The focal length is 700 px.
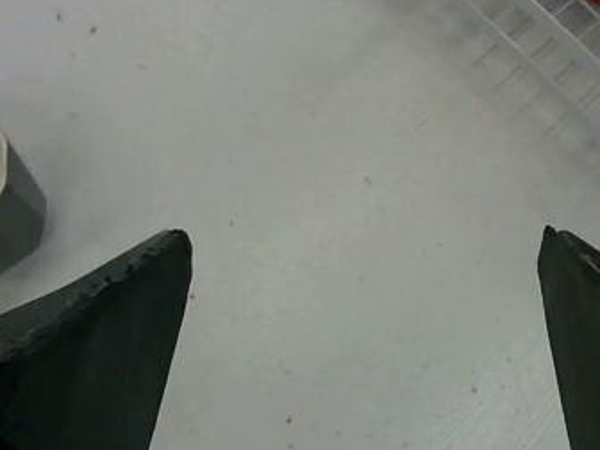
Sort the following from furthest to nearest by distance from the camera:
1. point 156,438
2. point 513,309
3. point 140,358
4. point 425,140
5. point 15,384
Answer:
1. point 425,140
2. point 513,309
3. point 156,438
4. point 140,358
5. point 15,384

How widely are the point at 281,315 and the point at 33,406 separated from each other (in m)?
0.384

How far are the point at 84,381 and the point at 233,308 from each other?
1.210ft

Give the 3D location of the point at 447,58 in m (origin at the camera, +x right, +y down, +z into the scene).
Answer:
(0.117, -0.133, 0.538)

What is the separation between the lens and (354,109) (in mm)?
521

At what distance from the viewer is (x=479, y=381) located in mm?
470

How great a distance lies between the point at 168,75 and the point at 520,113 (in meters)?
0.270

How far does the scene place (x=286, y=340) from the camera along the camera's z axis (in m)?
0.472

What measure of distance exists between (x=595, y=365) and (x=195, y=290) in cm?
38.1

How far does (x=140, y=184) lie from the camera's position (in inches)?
19.53

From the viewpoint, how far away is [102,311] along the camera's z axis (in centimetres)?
11.5

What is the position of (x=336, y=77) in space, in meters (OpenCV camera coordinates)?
(0.028, -0.113, 0.528)

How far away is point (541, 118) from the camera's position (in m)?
0.528

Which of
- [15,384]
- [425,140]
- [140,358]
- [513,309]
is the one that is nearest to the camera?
[15,384]

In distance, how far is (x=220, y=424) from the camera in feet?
1.495

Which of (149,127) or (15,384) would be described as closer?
(15,384)

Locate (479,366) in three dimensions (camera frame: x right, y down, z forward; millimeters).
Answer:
(123, 97, 473)

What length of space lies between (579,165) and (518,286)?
0.371ft

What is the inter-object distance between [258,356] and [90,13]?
0.926 ft

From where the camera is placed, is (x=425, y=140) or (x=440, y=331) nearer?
(x=440, y=331)

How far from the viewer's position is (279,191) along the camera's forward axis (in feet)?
1.641

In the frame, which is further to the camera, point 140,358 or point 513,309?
point 513,309

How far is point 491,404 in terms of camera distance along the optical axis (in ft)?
1.530
